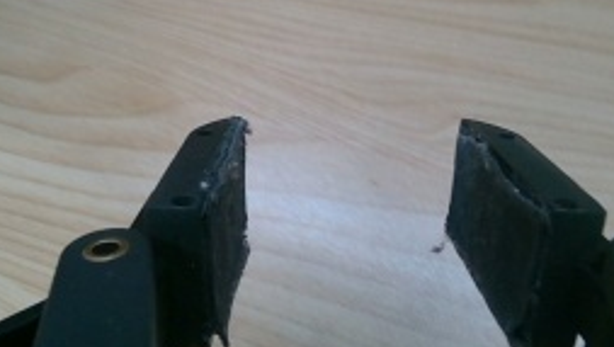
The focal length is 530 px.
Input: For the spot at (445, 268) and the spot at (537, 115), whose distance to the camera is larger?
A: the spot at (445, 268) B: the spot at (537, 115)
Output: B: the spot at (537, 115)
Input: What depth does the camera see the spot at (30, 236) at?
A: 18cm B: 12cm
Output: A: 18cm
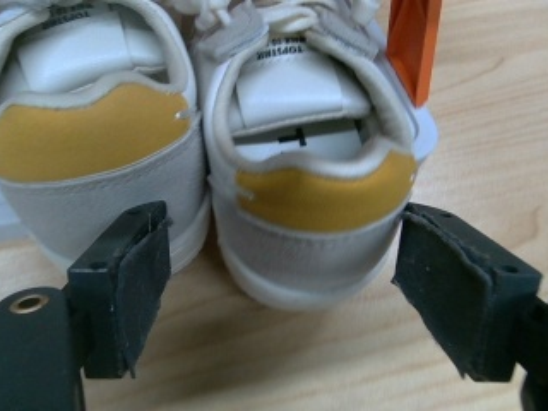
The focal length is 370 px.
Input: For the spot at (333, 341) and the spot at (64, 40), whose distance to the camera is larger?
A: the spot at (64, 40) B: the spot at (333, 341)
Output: B: the spot at (333, 341)
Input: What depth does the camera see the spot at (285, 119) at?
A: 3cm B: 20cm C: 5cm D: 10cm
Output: D: 10cm
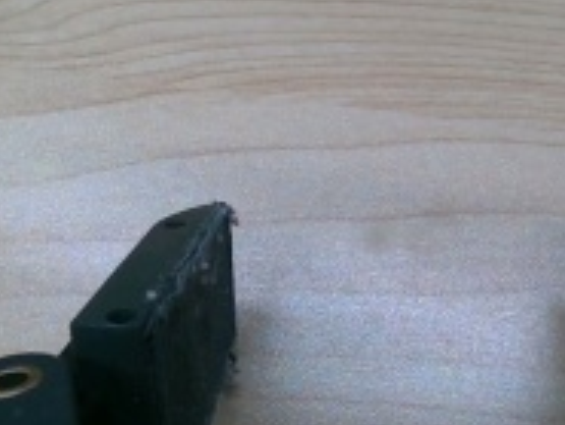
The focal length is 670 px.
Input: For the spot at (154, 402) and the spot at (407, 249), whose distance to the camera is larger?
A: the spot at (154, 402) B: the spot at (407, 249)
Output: B: the spot at (407, 249)
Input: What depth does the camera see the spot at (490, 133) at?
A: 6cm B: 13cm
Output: B: 13cm
